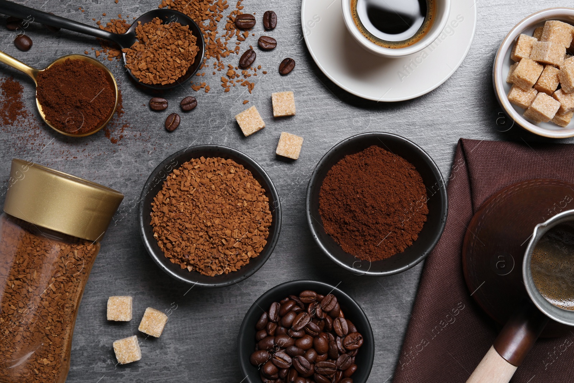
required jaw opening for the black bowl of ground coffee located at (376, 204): 4 inches.
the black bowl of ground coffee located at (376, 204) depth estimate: 13 inches.
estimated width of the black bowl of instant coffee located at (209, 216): 4 inches.
